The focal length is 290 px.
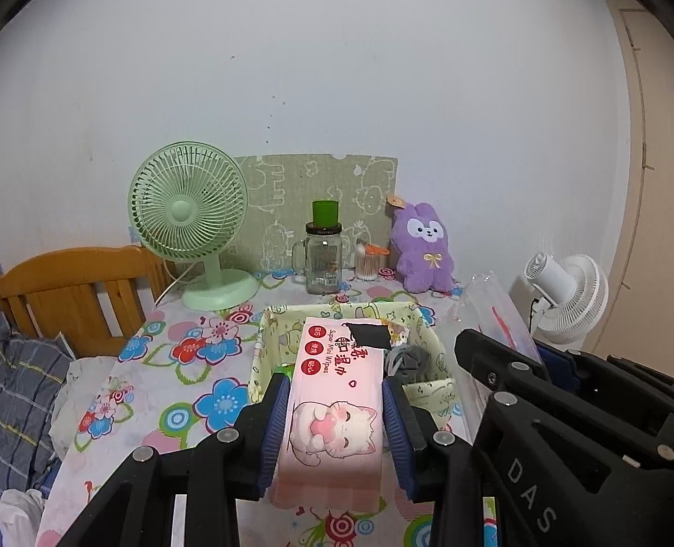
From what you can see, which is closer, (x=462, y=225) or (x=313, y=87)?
(x=313, y=87)

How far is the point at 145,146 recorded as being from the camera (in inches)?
21.07

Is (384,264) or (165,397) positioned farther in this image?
(384,264)

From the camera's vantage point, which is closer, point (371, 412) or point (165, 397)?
point (371, 412)

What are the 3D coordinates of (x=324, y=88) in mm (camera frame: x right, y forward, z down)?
(-26, 557, -422)

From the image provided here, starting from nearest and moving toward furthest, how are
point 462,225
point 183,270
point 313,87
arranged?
point 313,87 < point 183,270 < point 462,225

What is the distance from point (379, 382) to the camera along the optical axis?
11.5cm

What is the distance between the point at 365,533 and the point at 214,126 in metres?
0.74

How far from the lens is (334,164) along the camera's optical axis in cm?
63.3

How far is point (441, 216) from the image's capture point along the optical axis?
2.339 feet

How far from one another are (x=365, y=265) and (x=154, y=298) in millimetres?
544

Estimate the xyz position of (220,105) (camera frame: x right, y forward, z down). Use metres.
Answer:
(-0.257, 0.537, -0.388)

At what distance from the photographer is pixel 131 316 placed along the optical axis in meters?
0.66

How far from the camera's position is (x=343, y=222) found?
0.69 meters

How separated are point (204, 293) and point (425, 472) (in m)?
0.57

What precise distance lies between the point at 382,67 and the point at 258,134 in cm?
32.9

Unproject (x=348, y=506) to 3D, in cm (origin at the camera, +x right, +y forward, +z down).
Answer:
(0.5, 8.1, 8.6)

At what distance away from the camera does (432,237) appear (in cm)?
61.5

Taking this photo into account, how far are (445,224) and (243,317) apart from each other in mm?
548

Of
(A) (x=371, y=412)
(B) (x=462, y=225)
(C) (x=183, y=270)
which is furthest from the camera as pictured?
(B) (x=462, y=225)

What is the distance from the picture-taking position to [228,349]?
417 millimetres

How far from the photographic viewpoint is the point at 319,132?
0.60 metres

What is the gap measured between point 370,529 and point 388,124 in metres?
0.72
